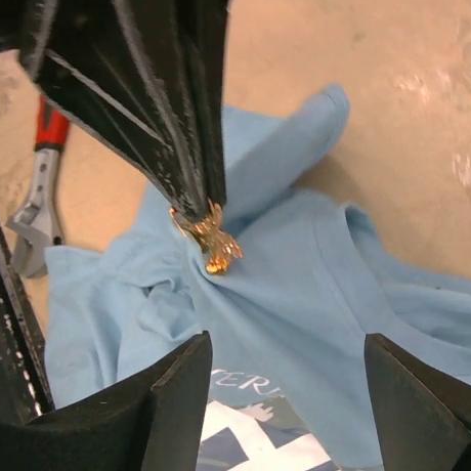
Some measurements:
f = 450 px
- For someone opposite the camera, to bring the red-handled adjustable wrench at (35,222) closer to the gold brooch at (215,241), should I say move it to your right or left?
- Left
- Assuming they are the same real size, which would fill less of this camera's frame, the gold brooch at (215,241) or the red-handled adjustable wrench at (35,222)?
- The red-handled adjustable wrench
- From the camera's viewpoint, on which side of the red-handled adjustable wrench at (35,222) is the gold brooch at (215,241) located: right or left?
- Right
